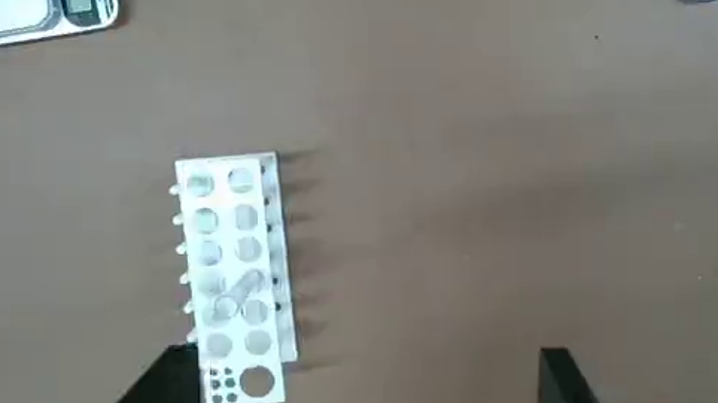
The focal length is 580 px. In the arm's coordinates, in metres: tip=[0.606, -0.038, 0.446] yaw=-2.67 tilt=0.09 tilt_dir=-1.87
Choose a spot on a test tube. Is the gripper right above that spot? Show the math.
Test tube: pixel (240, 295)
Where the gripper would land: (376, 189)
Gap right in the image: about -0.121 m
Gap up in the image: about -0.084 m
Image right, in the arm's axes = (cos(yaw), sin(yaw)) = (cos(-2.67), sin(-2.67)) = (-0.891, -0.454)
Image up, in the arm's axes = (-sin(yaw), cos(yaw)) = (0.454, -0.891)
Move = gap right * image right + gap up * image up = -0.121 * (-0.891, -0.454) + (-0.084) * (0.454, -0.891) = (0.070, 0.130) m
Goal = tip + move = (0.606, -0.038) + (0.070, 0.130) = (0.676, 0.092) m
Length of the move = sqrt(0.070^2 + 0.130^2) = 0.148 m
Lined up (within 0.02 m)? 0.148 >= 0.02, so no
